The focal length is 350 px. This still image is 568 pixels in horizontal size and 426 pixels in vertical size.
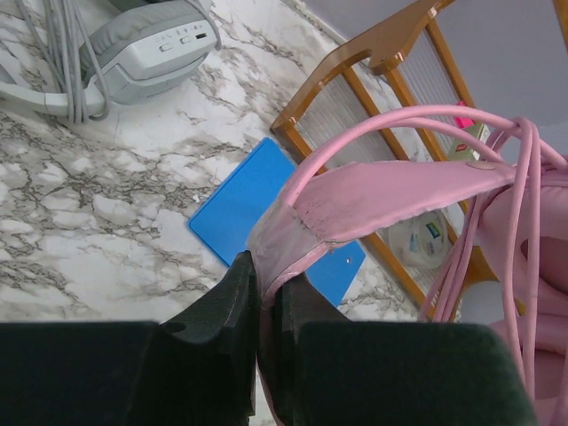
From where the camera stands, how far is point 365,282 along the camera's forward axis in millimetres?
549

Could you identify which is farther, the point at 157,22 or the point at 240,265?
the point at 157,22

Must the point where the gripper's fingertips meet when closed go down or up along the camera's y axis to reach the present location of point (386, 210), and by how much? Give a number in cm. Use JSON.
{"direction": "up", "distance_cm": 2.1}

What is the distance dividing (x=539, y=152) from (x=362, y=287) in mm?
411

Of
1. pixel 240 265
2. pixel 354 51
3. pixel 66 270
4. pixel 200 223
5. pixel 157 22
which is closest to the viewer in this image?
pixel 240 265

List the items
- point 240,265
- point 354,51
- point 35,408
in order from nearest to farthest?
point 35,408 < point 240,265 < point 354,51

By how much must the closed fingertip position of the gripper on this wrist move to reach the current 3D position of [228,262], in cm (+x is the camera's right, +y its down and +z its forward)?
(-5.9, 3.2, 24.1)

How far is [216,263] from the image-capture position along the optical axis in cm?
38.6

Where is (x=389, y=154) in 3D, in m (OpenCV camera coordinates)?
(0.178, -0.109, 0.606)

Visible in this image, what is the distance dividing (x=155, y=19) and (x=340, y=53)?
0.962 ft

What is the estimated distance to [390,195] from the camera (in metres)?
0.128

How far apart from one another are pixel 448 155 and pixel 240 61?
28.0 centimetres

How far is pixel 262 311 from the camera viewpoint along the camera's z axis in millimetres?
107

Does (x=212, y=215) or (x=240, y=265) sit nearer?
(x=240, y=265)

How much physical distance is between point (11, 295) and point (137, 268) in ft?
0.317

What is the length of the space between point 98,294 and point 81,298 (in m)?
0.014

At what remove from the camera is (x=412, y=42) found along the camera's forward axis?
35.1cm

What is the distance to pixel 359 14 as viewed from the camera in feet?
1.726

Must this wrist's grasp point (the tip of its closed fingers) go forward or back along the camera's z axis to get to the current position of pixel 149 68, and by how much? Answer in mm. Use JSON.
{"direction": "forward", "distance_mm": 110}

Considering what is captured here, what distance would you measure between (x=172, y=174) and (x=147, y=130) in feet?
0.164

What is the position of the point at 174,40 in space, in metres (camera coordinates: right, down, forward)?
(-0.088, -0.138, 0.270)

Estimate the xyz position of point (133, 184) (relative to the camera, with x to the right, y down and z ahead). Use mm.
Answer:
(-149, -32, 336)

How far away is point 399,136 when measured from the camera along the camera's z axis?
0.649m

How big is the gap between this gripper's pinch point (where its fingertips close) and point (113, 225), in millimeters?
232

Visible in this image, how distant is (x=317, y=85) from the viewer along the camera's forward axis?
450 millimetres

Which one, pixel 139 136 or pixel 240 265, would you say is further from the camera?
pixel 139 136

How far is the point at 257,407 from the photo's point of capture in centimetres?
40.6
